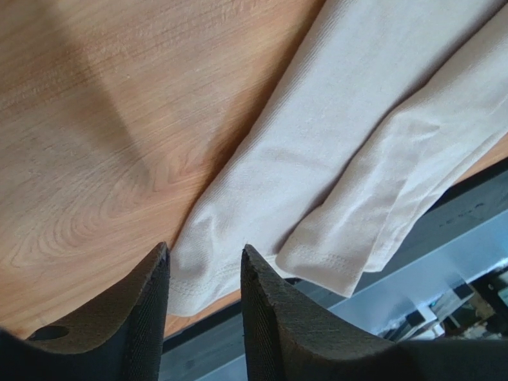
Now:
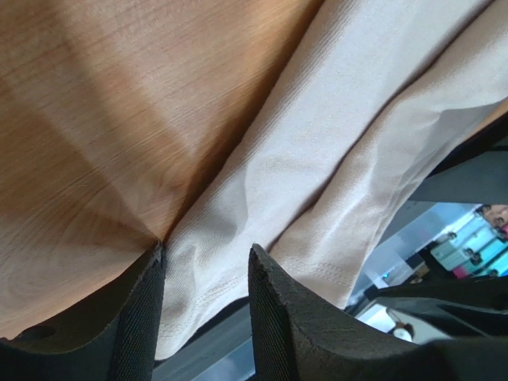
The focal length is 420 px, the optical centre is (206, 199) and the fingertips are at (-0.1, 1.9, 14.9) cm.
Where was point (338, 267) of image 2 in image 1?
[346, 260]
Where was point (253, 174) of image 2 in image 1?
[259, 160]
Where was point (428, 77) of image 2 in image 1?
[420, 92]
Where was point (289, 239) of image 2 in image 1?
[302, 229]
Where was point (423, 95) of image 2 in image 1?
[414, 108]
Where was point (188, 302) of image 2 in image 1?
[207, 266]
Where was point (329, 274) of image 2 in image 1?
[337, 265]
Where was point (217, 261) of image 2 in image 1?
[234, 236]
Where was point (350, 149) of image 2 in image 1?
[355, 153]
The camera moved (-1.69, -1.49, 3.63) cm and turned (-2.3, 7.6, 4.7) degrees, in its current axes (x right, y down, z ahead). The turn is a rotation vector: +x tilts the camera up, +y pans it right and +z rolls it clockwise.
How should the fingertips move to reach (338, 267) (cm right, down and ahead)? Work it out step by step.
In image 1: (346, 260)
Lens distortion: small
Corrected for the turn = (346, 260) rotated by (2.3, -7.6, -4.7) degrees = (290, 232)
Shift in x = 290 - 338 = -48 px
Pixels from centre = 290 - 206 = 84 px
Depth = (focal length × move right - pixels from centre × move ahead) / shift = (420 × (-1.69) - 84 × 3.63) / (-48) = (-709.8 - 304.92) / (-48) = -1014.72 / (-48) = 21.1 cm
Right of the camera = (x - centre x) × depth / focal length = (338 - 206) × 21.1 / 420 = 6.6 cm
Down from the camera = (y - centre y) × depth / focal length = (267 - 199) × 21.1 / 420 = 3.4 cm
From the fingertips = (right, down, depth) - fingertips = (6.6, 3.4, 21.1) - (-0.1, 1.9, 14.9) = (6.7, 1.5, 6.2) cm
Would the fingertips close on that exact spot? no
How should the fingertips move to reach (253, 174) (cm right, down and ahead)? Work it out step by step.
In image 1: (259, 160)
Lens distortion: small
Corrected for the turn = (259, 160) rotated by (2.3, -7.6, -4.7) degrees = (199, 141)
Shift in x = 199 - 253 = -54 px
Pixels from centre = 199 - 206 = -7 px
Depth = (focal length × move right - pixels from centre × move ahead) / shift = (420 × (-1.69) - (-7) × 3.63) / (-54) = (-709.8 - (-25.41)) / (-54) = -684.39 / (-54) = 12.7 cm
Right of the camera = (x - centre x) × depth / focal length = (253 - 206) × 12.7 / 420 = 1.4 cm
Down from the camera = (y - centre y) × depth / focal length = (174 - 199) × 12.7 / 420 = -0.8 cm
From the fingertips = (right, down, depth) - fingertips = (1.4, -0.8, 12.7) - (-0.1, 1.9, 14.9) = (1.5, -2.7, -2.2) cm
Would the fingertips close on that exact spot? no
